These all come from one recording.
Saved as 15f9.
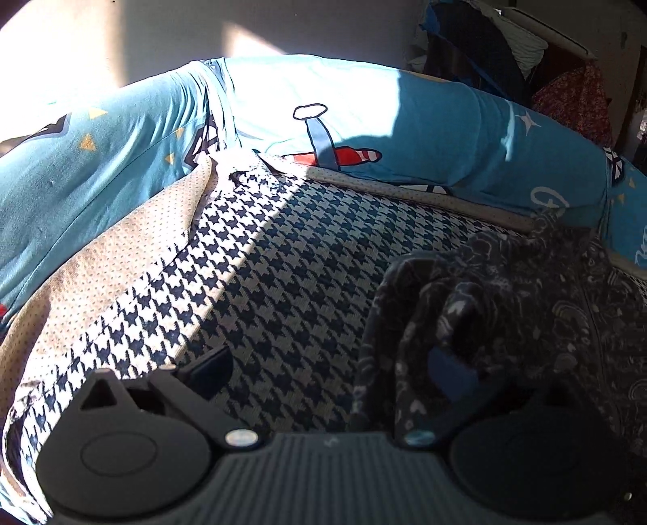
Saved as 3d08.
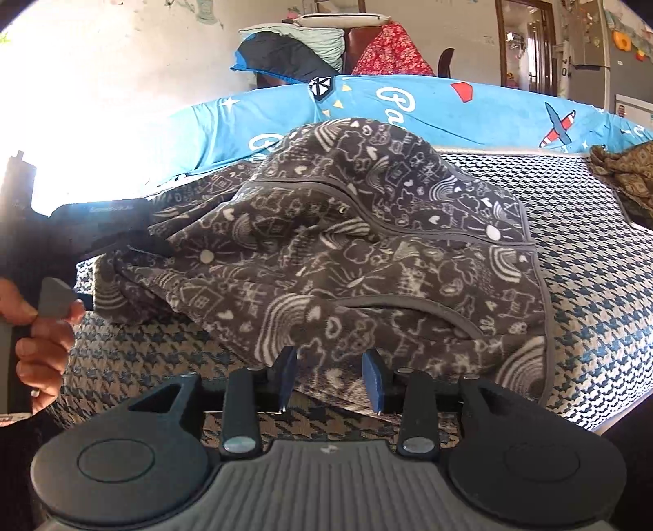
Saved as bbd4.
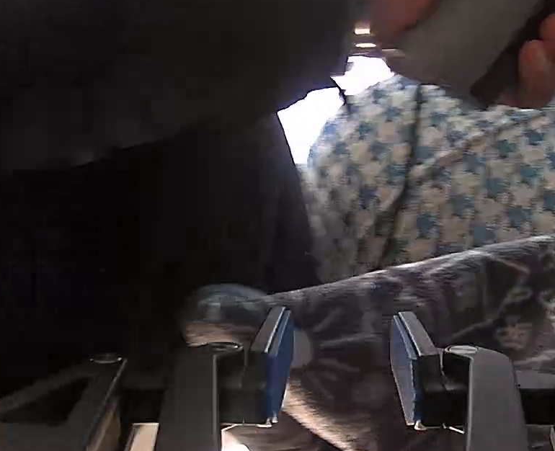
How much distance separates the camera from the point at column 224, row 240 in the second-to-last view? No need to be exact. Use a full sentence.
The distance from the camera to the point at column 224, row 240 in the second-to-last view is 29 cm.
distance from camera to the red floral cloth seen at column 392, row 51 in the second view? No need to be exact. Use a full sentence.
Judging by eye, the red floral cloth seen at column 392, row 51 in the second view is 106 cm from the camera.
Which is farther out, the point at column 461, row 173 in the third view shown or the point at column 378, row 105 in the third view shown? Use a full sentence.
Comparing how far the point at column 461, row 173 in the third view shown and the point at column 378, row 105 in the third view shown are from the camera, the farther is the point at column 378, row 105 in the third view shown.
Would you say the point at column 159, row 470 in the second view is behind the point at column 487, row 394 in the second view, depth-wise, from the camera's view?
No.
